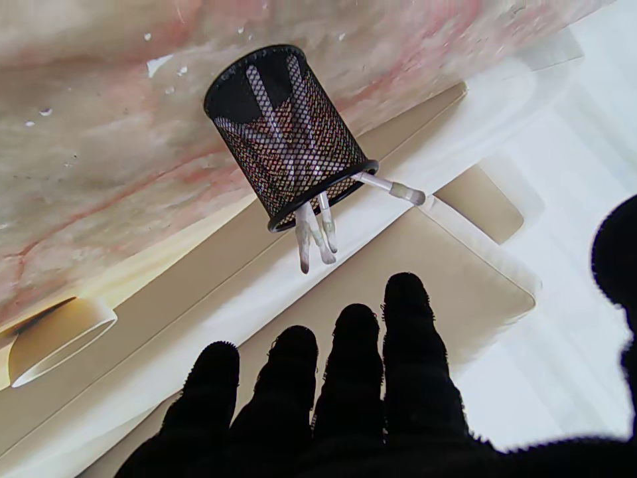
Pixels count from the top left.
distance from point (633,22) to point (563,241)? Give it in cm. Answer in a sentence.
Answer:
In the real scene, point (633,22) and point (563,241) are separated by 42.4 cm, point to point.
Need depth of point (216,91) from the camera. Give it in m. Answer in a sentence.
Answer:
In camera coordinates, point (216,91) has a depth of 0.240 m.
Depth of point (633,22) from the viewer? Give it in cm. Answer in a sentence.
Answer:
The camera sees point (633,22) at a depth of 58.9 cm.
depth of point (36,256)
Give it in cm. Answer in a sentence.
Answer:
The distance from the camera to point (36,256) is 33.2 cm.
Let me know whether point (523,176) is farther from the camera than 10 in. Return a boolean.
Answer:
true
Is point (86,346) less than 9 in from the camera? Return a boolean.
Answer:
false
